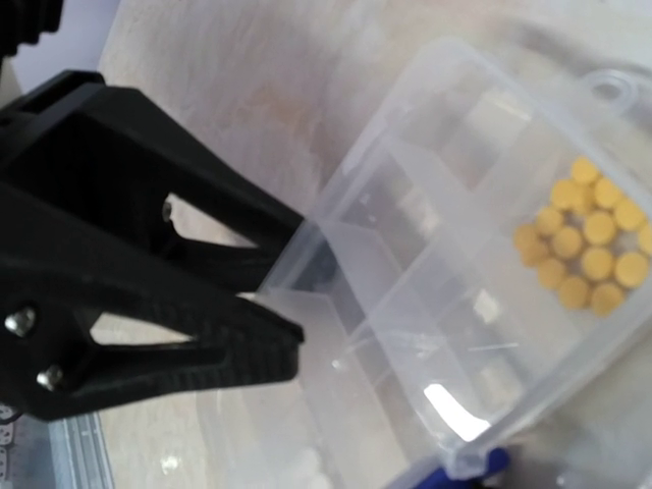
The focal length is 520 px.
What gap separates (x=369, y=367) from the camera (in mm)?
128

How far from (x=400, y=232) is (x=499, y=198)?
0.029 m

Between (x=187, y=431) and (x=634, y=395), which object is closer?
(x=634, y=395)

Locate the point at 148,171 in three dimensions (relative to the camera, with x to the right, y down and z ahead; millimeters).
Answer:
(-47, -20, 135)

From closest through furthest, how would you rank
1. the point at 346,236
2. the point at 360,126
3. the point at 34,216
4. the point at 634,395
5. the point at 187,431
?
the point at 634,395 → the point at 34,216 → the point at 346,236 → the point at 360,126 → the point at 187,431

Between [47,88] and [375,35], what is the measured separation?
101 millimetres

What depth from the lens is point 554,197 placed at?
3.72 inches

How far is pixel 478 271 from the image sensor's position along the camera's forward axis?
10.7 cm

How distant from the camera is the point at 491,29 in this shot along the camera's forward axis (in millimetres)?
113

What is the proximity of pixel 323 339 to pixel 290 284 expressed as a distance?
0.018m

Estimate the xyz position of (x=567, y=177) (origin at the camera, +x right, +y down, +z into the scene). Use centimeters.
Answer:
(4.7, -1.3, 9.3)

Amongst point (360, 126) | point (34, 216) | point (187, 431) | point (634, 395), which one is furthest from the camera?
point (187, 431)

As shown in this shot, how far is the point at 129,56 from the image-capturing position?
0.417 meters

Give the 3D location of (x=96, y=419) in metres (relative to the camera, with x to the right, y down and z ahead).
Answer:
(-0.150, 0.116, 0.320)

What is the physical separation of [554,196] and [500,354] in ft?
0.107

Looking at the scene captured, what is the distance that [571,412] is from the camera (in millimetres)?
85

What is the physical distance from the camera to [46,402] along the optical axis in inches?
4.79

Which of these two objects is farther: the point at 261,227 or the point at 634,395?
the point at 261,227

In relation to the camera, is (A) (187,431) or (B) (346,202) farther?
(A) (187,431)

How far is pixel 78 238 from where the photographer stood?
10.1 cm

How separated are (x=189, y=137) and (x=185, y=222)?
10.8 centimetres

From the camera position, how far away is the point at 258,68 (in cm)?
20.8

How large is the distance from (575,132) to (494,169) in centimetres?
2.0
